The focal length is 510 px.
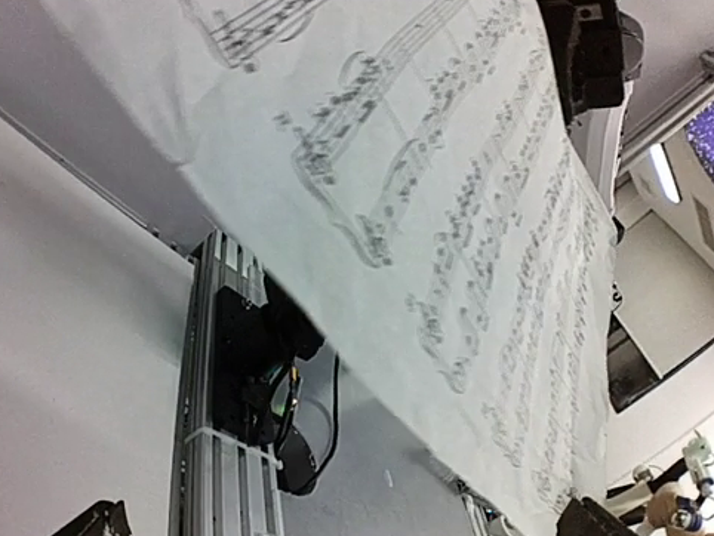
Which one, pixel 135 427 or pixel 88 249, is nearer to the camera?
pixel 135 427

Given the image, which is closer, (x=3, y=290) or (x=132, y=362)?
(x=3, y=290)

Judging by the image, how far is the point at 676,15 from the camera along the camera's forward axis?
1.786ft

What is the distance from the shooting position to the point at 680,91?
62.1 centimetres

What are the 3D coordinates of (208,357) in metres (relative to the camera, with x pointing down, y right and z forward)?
(0.091, -0.151, 0.492)

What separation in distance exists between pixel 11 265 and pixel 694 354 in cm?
528.4

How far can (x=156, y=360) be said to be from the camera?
446 millimetres

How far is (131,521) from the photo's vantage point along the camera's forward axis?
0.309 m

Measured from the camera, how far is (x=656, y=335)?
453.7cm

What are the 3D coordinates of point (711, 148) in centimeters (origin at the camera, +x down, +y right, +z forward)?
(-78.7, 232.2, 268.6)

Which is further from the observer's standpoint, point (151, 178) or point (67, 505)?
point (151, 178)

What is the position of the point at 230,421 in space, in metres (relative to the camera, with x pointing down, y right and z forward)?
(0.144, -0.119, 0.450)

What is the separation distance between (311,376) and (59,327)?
1.138 ft

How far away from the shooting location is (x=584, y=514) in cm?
8.4

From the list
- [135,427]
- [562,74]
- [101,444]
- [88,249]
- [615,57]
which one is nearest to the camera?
[562,74]

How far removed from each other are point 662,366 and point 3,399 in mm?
5289

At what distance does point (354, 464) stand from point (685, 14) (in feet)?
2.491

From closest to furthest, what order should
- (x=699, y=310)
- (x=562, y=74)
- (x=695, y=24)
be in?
1. (x=562, y=74)
2. (x=695, y=24)
3. (x=699, y=310)

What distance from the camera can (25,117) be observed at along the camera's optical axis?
49.0 cm

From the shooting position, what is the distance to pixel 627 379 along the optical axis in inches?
180.37

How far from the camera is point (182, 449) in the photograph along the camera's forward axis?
40.1 centimetres

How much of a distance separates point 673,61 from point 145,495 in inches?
32.15

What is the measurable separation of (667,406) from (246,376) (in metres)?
4.895
